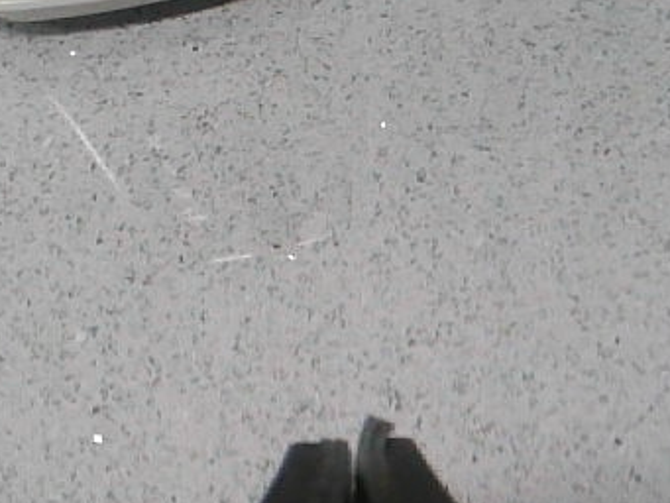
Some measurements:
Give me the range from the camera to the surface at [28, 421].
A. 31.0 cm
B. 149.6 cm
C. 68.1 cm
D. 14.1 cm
A
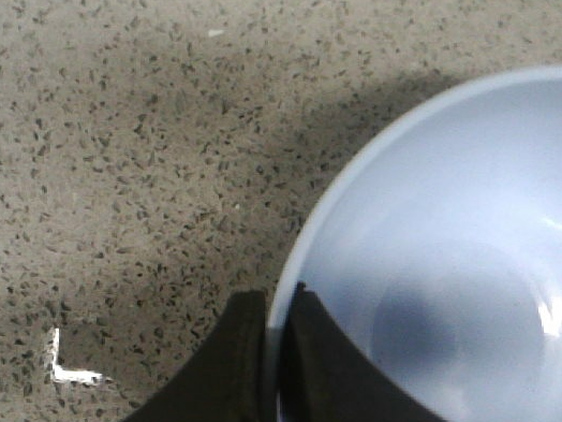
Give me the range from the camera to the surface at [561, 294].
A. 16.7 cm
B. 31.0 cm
A
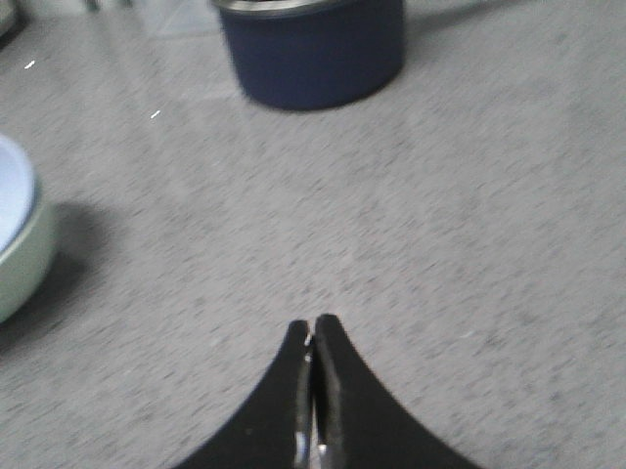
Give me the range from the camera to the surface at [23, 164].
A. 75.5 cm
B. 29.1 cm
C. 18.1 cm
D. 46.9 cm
B
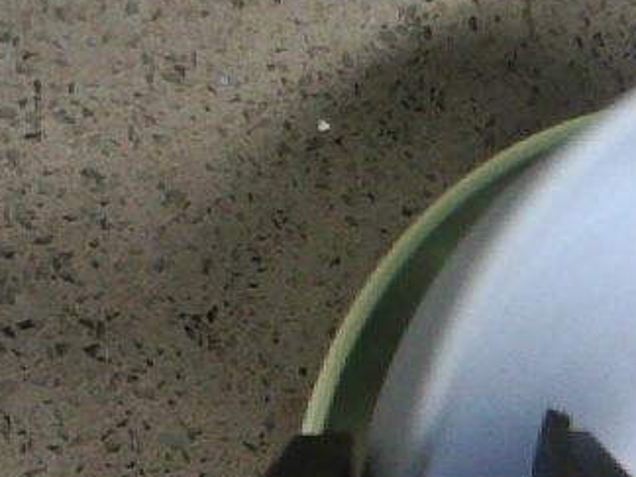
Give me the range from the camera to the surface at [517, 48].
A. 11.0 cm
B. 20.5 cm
B
